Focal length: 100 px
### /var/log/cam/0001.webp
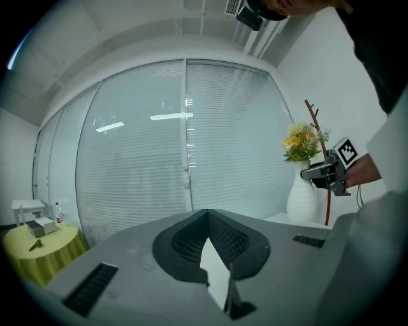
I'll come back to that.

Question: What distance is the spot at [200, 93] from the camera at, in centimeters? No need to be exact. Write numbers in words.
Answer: Sixty centimetres

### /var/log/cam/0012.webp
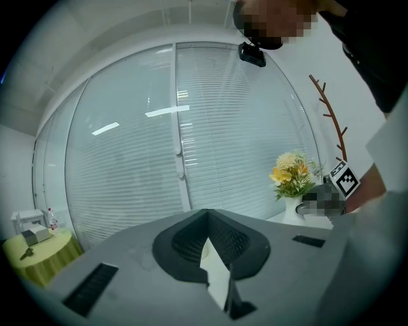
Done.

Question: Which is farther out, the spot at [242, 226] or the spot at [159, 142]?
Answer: The spot at [159, 142]

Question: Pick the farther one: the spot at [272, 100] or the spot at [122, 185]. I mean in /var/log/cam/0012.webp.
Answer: The spot at [272, 100]

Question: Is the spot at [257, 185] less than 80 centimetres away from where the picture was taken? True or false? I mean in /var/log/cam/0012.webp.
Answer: True

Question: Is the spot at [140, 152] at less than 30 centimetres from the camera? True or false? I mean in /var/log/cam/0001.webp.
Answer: False

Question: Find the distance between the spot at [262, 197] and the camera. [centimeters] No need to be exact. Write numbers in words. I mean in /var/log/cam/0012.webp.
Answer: Forty-six centimetres

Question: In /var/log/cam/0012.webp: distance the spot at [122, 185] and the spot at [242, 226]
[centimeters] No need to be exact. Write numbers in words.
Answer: Fifty-five centimetres

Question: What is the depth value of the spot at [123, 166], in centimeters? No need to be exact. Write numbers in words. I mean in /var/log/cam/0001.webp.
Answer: Forty-seven centimetres

